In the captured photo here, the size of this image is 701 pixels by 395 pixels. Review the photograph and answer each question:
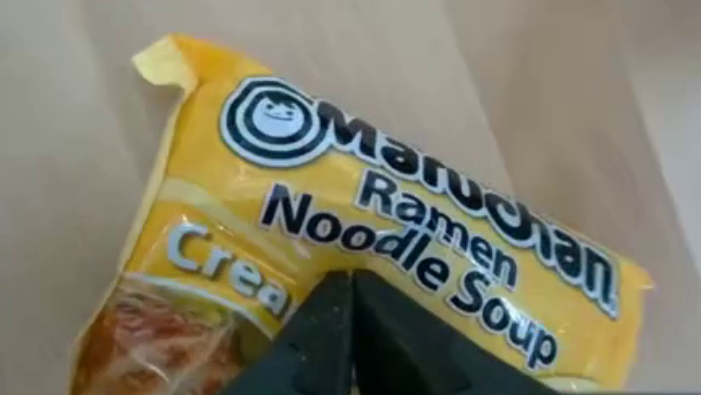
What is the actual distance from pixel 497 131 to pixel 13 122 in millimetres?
122

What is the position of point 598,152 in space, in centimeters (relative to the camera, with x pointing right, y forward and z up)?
(6.9, 15.6, 1.2)

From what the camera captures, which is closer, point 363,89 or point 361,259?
point 361,259

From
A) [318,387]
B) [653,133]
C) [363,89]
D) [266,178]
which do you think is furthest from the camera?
[653,133]

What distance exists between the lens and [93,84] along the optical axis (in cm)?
12.1

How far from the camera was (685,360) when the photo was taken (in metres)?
0.16

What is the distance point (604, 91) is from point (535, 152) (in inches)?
1.15

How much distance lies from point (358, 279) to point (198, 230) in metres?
0.03

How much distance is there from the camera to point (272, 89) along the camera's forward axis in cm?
10.7

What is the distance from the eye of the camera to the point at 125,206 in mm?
120

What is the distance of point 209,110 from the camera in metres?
0.10

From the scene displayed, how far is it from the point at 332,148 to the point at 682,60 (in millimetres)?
122

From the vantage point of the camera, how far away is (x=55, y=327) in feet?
0.37

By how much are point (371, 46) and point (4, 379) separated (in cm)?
11.9

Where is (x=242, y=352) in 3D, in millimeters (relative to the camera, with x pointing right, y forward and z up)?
(-20, 97, -29)

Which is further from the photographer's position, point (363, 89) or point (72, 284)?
point (363, 89)

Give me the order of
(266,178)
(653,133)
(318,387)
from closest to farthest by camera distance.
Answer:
(318,387)
(266,178)
(653,133)

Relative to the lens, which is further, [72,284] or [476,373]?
[72,284]

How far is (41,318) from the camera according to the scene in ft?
0.37

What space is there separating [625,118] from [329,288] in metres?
0.11

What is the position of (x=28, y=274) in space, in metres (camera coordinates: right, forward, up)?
(-0.074, 0.113, -0.018)

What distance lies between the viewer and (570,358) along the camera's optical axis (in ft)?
0.38

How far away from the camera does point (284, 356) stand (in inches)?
2.68
